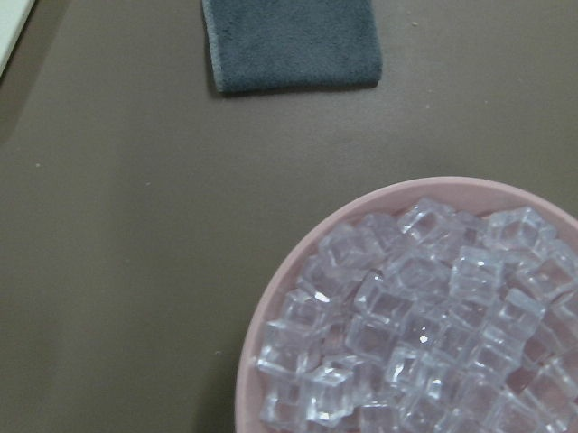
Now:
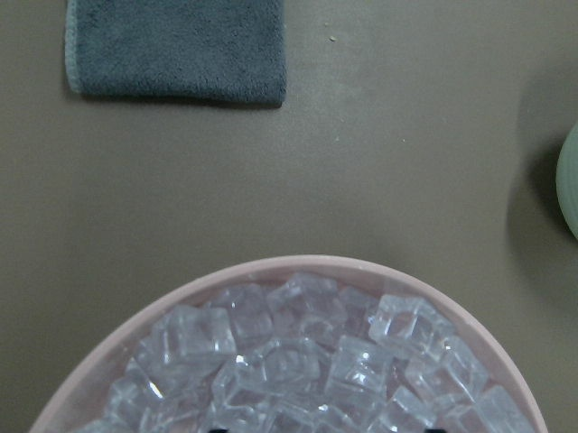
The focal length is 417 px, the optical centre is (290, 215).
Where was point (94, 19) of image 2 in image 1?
[228, 33]
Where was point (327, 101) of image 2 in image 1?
[415, 76]
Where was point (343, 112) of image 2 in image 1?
[430, 83]
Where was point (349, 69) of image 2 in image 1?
[431, 47]
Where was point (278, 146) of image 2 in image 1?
[379, 117]
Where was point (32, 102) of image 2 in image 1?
[189, 102]
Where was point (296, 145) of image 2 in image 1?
[393, 115]
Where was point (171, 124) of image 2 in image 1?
[292, 109]
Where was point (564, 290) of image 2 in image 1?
out of view
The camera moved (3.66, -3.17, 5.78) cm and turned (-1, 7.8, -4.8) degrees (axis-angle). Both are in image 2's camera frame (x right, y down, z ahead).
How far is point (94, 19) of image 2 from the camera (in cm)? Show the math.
In image 1: (228, 33)
Lens distortion: small
With the camera's turn undone = (228, 33) rotated by (1, -7.8, 4.8) degrees = (184, 12)
Parallax in x = 184 − 94 = 90 px
Pixels from centre = 184 − 290 = -106 px
Depth = (focal length × move right − pixels from centre × move ahead) ÷ parallax = (417 × 3.66 − (-106) × 5.78) ÷ 90 = (1526.22 − (-612.68)) ÷ 90 = 2138.9 ÷ 90 = 23.8 cm
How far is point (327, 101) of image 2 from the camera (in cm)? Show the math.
In image 1: (415, 76)
Lens distortion: small
With the camera's turn undone = (415, 76) rotated by (1, -7.8, 4.8) degrees = (367, 81)
Parallax in x = 367 − 327 = 40 px
Pixels from centre = 367 − 290 = 77 px
Depth = (focal length × move right − pixels from centre × move ahead) ÷ parallax = (417 × 3.66 − 77 × 5.78) ÷ 40 = (1526.22 − 445.06) ÷ 40 = 1081.16 ÷ 40 = 27.0 cm
